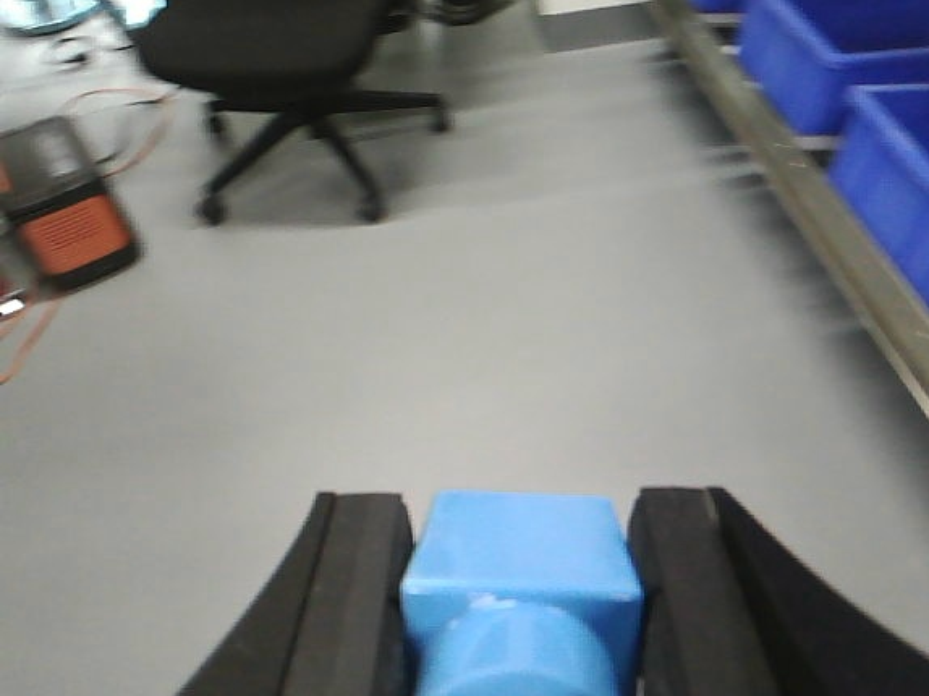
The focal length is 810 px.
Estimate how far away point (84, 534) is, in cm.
136.9
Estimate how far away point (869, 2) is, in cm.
162.1
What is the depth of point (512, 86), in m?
2.264
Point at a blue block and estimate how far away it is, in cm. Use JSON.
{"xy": [523, 598], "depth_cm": 10.3}
